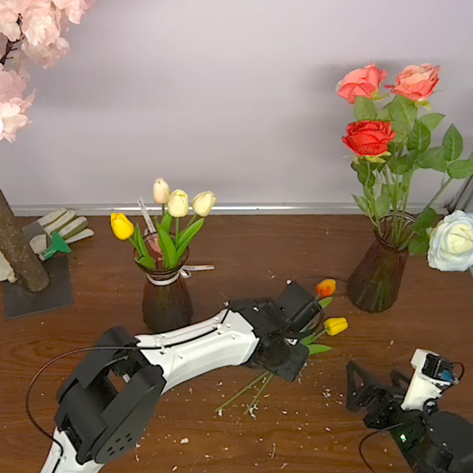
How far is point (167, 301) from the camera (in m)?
0.933
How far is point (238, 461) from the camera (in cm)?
85.0
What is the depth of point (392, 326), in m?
1.022
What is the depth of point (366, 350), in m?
0.988
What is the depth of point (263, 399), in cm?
91.9
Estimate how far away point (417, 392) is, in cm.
71.9
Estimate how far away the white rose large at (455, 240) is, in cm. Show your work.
Real size ~ 8.9 cm
Endpoints: (455, 210), (455, 271)
Apparent size = 271 - 210 = 61 px
Focal length ~ 500 px
Depth = focal length * real size / apparent size = 500 * 8.9 / 61 = 73.0 cm
